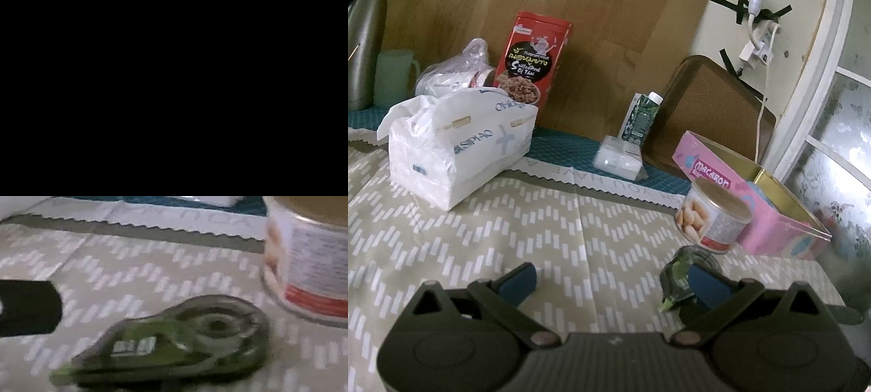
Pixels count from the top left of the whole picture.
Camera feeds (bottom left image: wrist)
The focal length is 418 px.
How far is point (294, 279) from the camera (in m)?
0.193
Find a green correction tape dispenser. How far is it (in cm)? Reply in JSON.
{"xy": [174, 340], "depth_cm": 16.3}
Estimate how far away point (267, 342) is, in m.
0.169
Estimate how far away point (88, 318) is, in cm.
21.0
